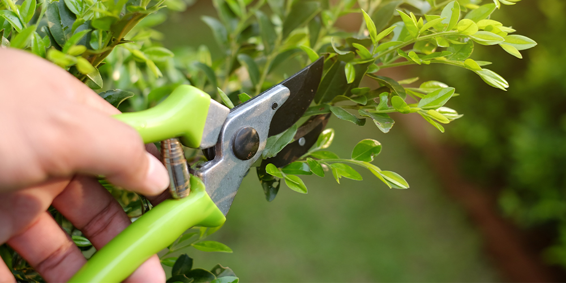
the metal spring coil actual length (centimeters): 2.7
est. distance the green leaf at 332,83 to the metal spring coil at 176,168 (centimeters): 9.0
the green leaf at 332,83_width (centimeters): 1.4
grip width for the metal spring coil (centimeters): 1.0
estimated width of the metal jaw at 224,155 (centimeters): 2.3
